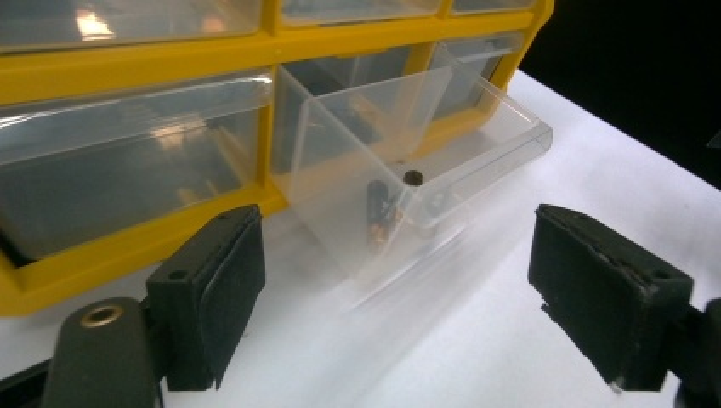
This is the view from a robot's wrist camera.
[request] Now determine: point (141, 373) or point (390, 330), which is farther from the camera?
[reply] point (390, 330)
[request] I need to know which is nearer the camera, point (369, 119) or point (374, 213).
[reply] point (374, 213)
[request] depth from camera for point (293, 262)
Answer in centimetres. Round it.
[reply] approx. 22 cm
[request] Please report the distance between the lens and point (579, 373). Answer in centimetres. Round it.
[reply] approx. 22 cm
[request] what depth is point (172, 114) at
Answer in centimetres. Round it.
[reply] approx. 15 cm
